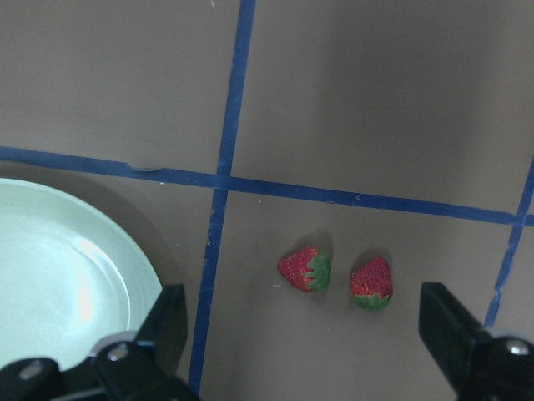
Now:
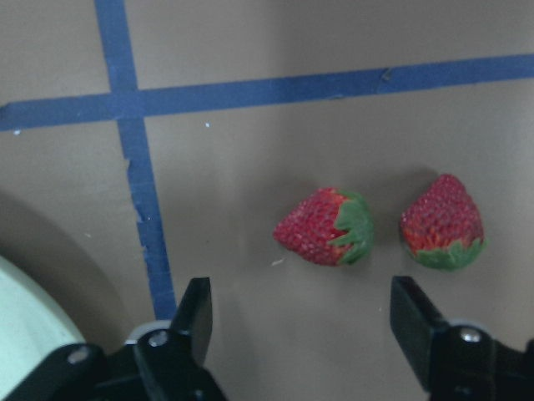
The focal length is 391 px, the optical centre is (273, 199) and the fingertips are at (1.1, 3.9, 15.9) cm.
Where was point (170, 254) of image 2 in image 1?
[218, 266]
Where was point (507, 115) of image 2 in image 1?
[419, 232]
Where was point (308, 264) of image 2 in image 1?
[288, 286]
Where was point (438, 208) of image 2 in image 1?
[370, 274]
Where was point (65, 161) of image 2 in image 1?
[180, 203]
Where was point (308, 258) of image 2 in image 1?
[291, 281]
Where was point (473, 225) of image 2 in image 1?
[386, 287]
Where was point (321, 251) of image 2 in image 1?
[297, 278]
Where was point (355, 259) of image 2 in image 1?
[315, 288]
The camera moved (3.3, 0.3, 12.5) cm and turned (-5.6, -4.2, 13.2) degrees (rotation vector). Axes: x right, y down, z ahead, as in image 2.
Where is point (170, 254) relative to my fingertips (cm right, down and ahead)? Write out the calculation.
Match in image 1: (218, 266)
Lens distortion: small
Without the rotation = (218, 266) rotated by (5.6, 4.2, -13.2) degrees = (259, 234)
Disparity in x = 259 - 170 = 89 px
Pixels from centre = 259 - 273 = -14 px
Depth = (focal length × move right - pixels from centre × move ahead) / disparity = (391 × 3.3 - (-14) × 12.5) / 89 = (1290.3 - (-175)) / 89 = 1465.3 / 89 = 16.5 cm
Right of the camera = (x - centre x) × depth / focal length = (170 - 273) × 16.5 / 391 = -4.3 cm
Down from the camera = (y - centre y) × depth / focal length = (254 - 199) × 16.5 / 391 = 2.3 cm
From the fingertips = (right, down, depth) - fingertips = (-4.3, 2.3, 16.5) - (1.1, 3.9, 15.9) = (-5.4, -1.6, 0.6) cm
If I closed now, would that point be between the fingertips? no
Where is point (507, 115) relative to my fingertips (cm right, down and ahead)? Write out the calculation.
Match in image 1: (419, 232)
Lens distortion: small
Without the rotation = (419, 232) rotated by (5.6, 4.2, -13.2) degrees = (452, 156)
Disparity in x = 452 - 507 = -55 px
Pixels from centre = 452 - 273 = 179 px
Depth = (focal length × move right - pixels from centre × move ahead) / disparity = (391 × 3.3 - 179 × 12.5) / (-55) = (1290.3 - 2237.5) / (-55) = -947.2 / (-55) = 17.2 cm
Right of the camera = (x - centre x) × depth / focal length = (507 - 273) × 17.2 / 391 = 10.3 cm
Down from the camera = (y - centre y) × depth / focal length = (115 - 199) × 17.2 / 391 = -3.7 cm
From the fingertips = (right, down, depth) - fingertips = (10.3, -3.7, 17.2) - (1.1, 3.9, 15.9) = (9.2, -7.6, 1.3) cm
If I closed now, would that point be between the fingertips? no
